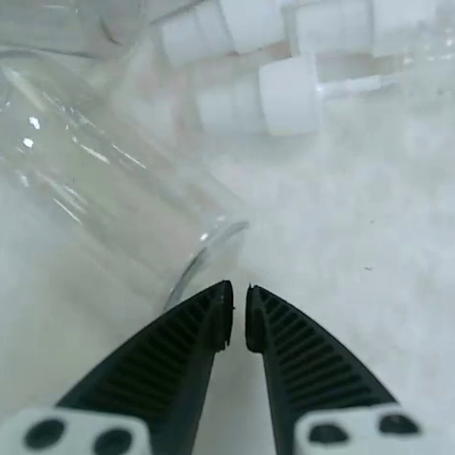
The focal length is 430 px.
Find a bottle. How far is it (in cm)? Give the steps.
Position in the image: (28, 120)
Endpoints: (49, 212), (121, 122)
Apparent size = √((121 - 49)² + (212 - 122)²) = 115 px
True size ≈ 4.1 cm
Depth = focal length · true size / apparent size = 430 · 4.1 / 115 = 15.3 cm
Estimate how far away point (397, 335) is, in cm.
13.1
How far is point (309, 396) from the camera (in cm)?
8.6
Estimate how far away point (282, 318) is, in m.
0.12
